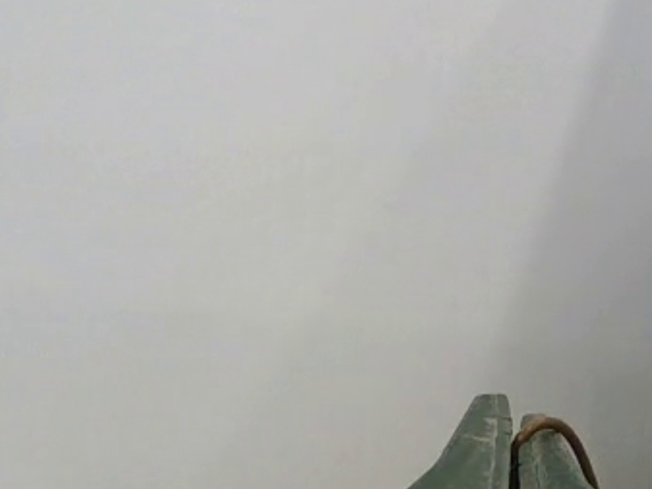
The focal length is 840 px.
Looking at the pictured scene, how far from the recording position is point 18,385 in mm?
645

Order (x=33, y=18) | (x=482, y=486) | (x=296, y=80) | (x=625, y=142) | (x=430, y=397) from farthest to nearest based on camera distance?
(x=625, y=142), (x=430, y=397), (x=296, y=80), (x=33, y=18), (x=482, y=486)

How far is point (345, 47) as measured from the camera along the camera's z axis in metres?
0.706

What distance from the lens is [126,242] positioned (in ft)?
2.172

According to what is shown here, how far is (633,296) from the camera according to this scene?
832 millimetres

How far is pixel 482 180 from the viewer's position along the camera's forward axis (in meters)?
0.759

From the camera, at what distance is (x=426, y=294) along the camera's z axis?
75.1cm

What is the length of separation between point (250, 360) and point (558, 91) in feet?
1.230

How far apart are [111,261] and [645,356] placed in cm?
53.5

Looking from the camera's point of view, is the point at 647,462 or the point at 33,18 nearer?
the point at 33,18

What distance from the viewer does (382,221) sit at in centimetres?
73.0

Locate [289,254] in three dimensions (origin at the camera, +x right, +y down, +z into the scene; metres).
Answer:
(-0.026, 0.009, 0.704)

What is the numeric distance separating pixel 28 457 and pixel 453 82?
17.65 inches

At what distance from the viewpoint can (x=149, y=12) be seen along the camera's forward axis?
0.655m

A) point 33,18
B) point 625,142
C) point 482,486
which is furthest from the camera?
point 625,142

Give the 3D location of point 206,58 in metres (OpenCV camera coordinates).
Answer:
(-0.083, -0.136, 0.670)

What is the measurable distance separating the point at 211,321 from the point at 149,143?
0.462ft

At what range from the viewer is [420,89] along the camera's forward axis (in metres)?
0.732

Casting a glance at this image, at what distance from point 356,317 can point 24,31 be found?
0.318 meters

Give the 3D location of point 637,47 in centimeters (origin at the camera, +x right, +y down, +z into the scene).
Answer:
(31.0, -20.0, 80.8)

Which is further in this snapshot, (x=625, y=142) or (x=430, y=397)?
(x=625, y=142)

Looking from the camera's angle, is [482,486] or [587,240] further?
[587,240]

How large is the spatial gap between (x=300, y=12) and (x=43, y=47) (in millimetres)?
185
